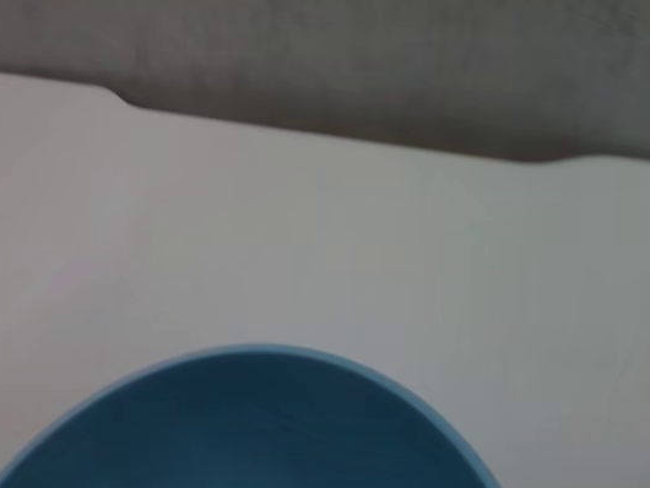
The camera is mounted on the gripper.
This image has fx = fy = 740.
The point at column 58, row 21 — depth? -> 0.608 m
The point at column 621, row 237 — depth? -> 0.450 m
The point at column 201, row 141 — depth? -> 0.563 m
The point at column 216, row 260 — depth? -> 0.447 m
